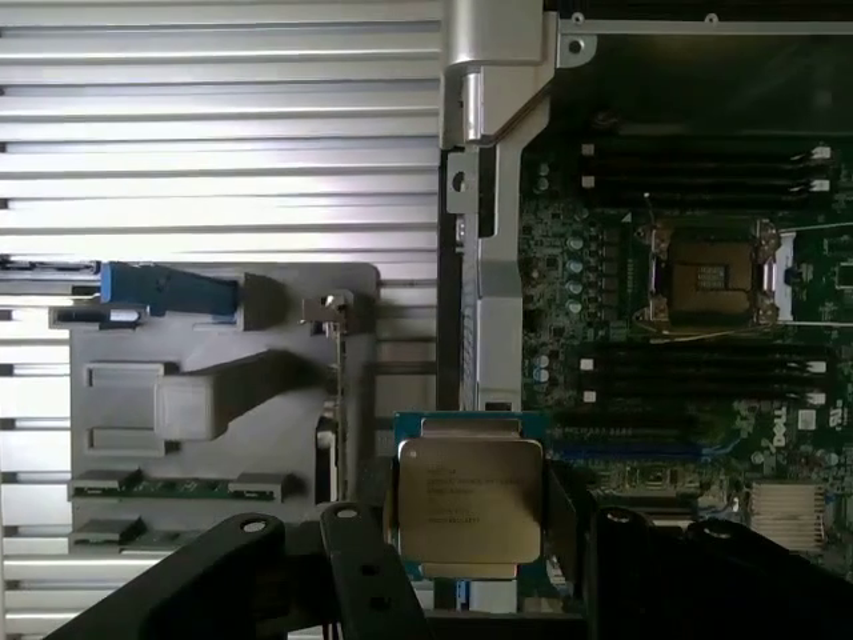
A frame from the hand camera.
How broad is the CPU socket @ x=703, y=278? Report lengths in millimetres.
Best guess: 83 mm.
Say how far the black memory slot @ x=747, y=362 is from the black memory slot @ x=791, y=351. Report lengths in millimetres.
About 31 mm apart.
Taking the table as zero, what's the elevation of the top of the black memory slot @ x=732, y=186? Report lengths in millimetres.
Its top is 18 mm up.
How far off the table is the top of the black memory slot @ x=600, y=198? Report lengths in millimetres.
Its top is 16 mm up.
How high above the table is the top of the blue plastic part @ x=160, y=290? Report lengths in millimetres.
It reaches 165 mm.
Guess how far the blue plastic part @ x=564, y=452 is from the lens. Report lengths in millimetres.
Roughly 355 mm.
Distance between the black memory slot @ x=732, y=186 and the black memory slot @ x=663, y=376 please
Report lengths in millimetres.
That's roughly 134 mm.
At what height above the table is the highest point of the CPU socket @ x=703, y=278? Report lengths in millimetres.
Its top is 16 mm up.
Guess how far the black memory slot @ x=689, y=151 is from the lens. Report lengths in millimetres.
Approximately 344 mm.
